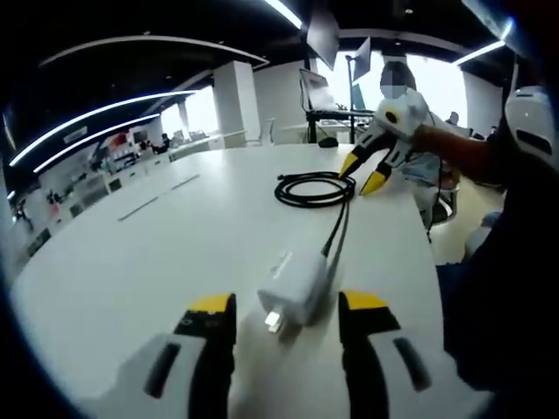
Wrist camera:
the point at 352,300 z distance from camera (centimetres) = 9
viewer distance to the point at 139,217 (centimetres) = 33
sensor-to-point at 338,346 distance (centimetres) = 10
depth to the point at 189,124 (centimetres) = 527
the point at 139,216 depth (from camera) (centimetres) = 33
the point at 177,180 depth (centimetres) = 55
